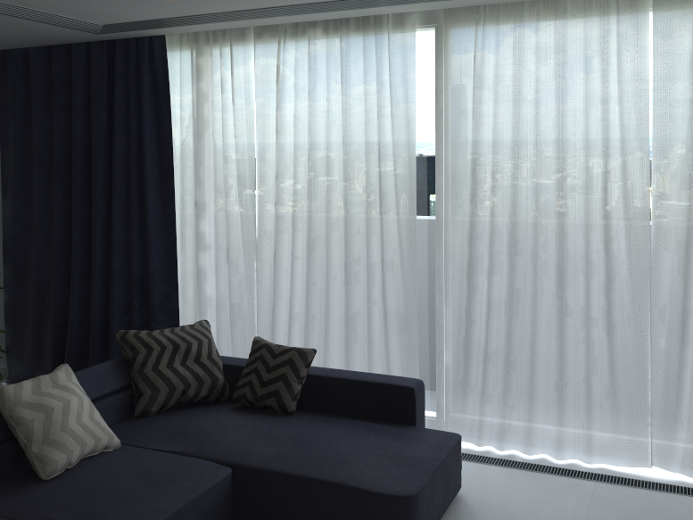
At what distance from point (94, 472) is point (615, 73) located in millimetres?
3275

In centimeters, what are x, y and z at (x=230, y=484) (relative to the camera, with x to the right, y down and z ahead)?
(-53, 101, 364)

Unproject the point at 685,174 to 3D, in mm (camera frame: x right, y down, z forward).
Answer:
(1743, -445, 4129)

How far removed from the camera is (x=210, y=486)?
3465 mm

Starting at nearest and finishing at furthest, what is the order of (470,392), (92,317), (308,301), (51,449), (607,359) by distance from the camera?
(51,449), (607,359), (470,392), (308,301), (92,317)

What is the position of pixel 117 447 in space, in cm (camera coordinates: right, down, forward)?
(-110, 89, 382)

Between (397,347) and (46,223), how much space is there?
2825 mm

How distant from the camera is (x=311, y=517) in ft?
11.7

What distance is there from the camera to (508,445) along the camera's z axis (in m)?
4.69

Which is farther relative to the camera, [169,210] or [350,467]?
[169,210]

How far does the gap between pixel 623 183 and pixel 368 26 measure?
175 centimetres

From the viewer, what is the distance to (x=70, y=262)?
5807 millimetres

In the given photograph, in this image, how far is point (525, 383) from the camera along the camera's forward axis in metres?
4.61

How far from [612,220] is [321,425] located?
6.18 ft

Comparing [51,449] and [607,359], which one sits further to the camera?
[607,359]

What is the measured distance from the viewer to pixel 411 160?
4.74 m

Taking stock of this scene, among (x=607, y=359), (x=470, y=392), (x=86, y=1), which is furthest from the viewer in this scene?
(x=470, y=392)

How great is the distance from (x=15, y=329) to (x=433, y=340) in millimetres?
3278

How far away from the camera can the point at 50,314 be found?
5.86 metres

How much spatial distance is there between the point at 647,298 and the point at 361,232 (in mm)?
1679

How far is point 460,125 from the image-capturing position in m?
4.55

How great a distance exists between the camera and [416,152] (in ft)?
15.9
